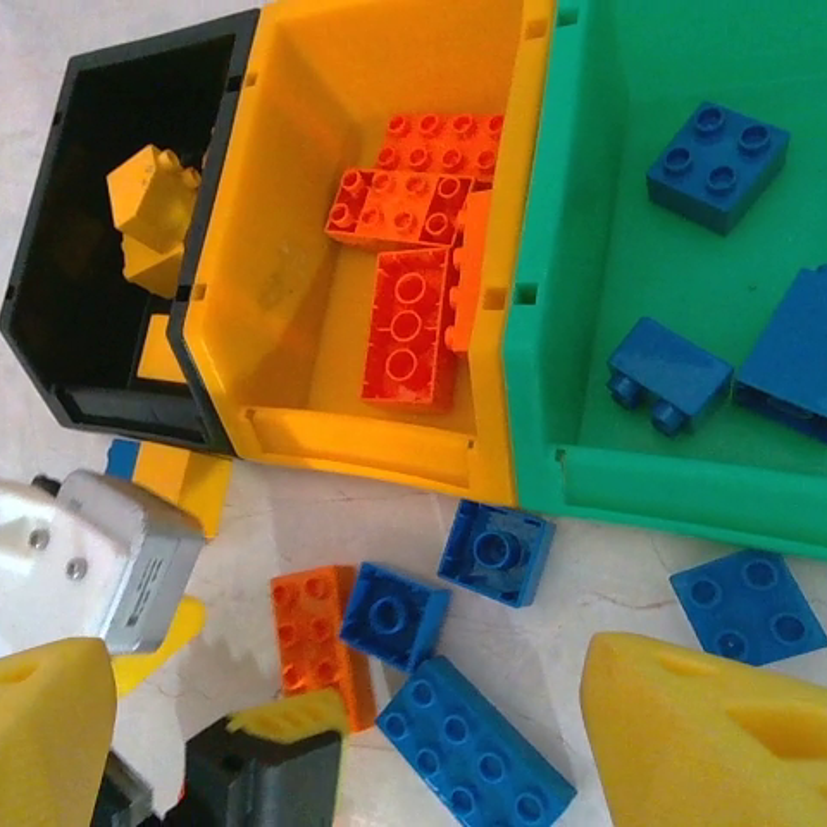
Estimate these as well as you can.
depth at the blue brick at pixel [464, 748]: 23cm
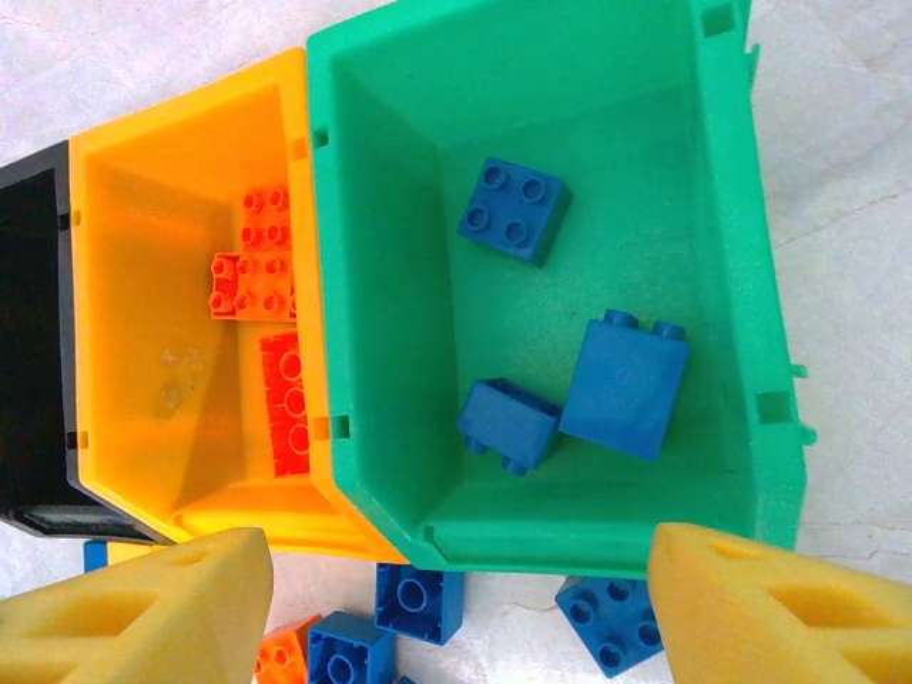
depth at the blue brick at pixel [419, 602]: 22cm
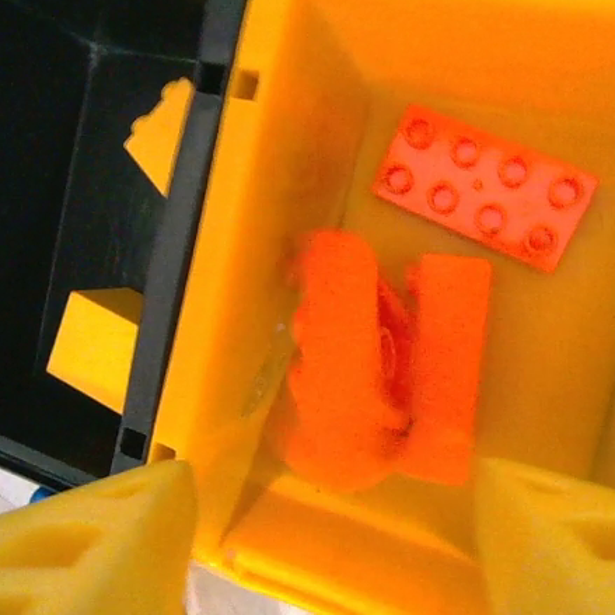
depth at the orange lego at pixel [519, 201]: 17cm
